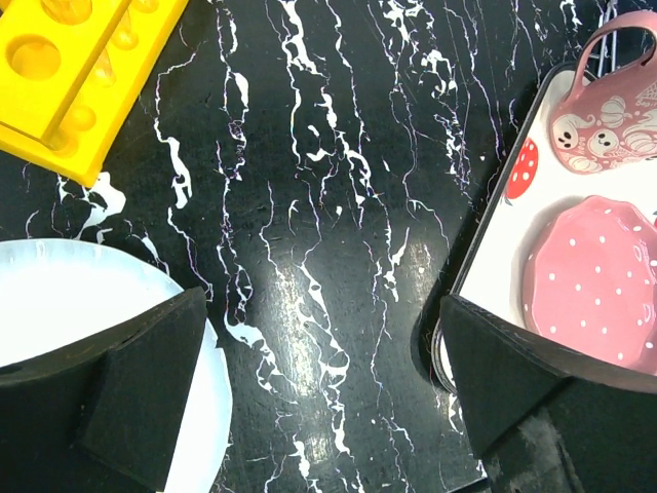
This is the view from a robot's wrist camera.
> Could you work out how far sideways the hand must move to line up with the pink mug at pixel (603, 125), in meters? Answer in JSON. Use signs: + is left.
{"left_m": -0.239}
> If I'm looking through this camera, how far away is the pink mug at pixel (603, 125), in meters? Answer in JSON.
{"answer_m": 0.346}
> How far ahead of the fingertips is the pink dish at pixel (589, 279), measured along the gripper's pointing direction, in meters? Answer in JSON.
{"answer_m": 0.153}
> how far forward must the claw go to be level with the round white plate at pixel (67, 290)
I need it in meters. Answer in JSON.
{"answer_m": 0.055}
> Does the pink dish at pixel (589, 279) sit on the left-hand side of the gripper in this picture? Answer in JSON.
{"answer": false}
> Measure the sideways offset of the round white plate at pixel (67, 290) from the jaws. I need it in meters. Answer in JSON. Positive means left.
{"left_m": 0.158}
